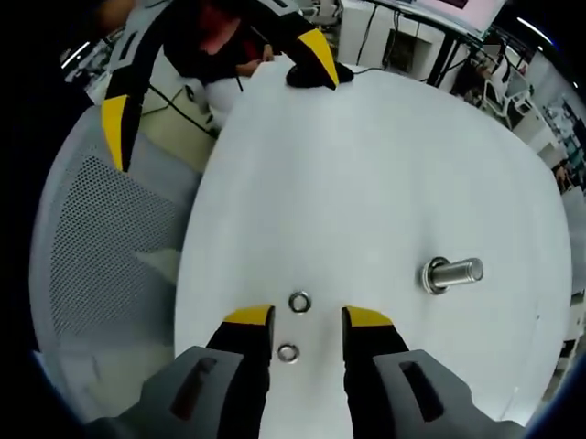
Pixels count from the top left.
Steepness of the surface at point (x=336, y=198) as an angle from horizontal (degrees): 0
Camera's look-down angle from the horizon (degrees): 70
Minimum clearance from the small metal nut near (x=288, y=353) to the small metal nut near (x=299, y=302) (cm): 2.7
